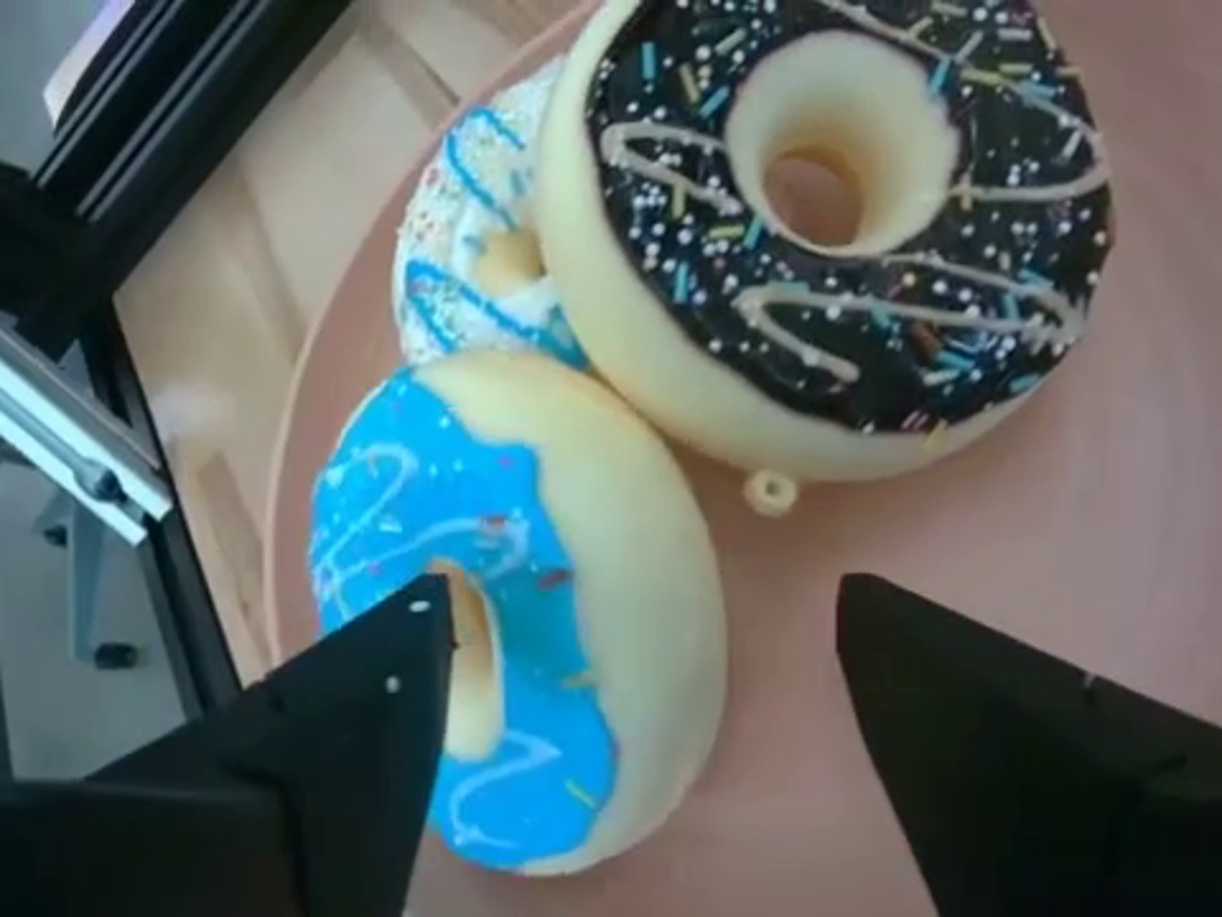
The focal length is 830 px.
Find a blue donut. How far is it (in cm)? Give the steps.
Position in the image: (518, 612)
Edges: (393, 374), (659, 823)
Span in pixels = sqrt((659 - 393)**2 + (823 - 374)**2) = 522 px
True span ~ 7.7 cm
Depth = focal length * true span / span in pixels = 830 * 7.7 / 522 = 12.2 cm
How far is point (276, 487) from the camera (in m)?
0.187
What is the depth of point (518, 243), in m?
0.144
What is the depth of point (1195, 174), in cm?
11.5
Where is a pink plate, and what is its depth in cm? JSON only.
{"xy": [1177, 640], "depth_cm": 10.6}
